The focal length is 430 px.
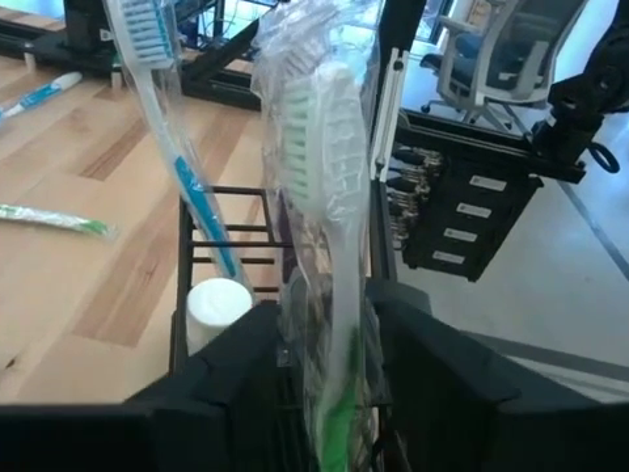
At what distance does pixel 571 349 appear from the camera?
1.580 metres

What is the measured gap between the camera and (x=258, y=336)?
8.1 centimetres

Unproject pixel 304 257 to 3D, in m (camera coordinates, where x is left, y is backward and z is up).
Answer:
(0.002, -0.101, -0.005)

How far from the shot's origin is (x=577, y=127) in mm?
524

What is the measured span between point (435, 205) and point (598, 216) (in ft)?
7.923

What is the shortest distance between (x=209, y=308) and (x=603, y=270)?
7.789 feet

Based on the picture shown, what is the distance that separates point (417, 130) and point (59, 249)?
42.5 centimetres

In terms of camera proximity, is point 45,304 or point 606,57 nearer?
point 45,304

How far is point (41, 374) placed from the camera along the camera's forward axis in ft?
0.695

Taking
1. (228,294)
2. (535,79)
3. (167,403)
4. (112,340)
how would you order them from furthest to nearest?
(535,79), (112,340), (228,294), (167,403)

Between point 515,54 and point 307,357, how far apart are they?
2332 mm

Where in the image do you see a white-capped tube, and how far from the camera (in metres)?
(219, 304), 0.141 metres

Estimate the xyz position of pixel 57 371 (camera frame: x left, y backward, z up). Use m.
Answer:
(0.135, -0.214, -0.071)

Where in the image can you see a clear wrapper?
(324,249)

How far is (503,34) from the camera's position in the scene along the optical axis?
6.543 ft

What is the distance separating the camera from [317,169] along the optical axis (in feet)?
0.284

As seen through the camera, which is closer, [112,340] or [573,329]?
[112,340]

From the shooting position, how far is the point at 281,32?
105 mm

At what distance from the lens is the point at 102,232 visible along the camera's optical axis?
0.987 ft
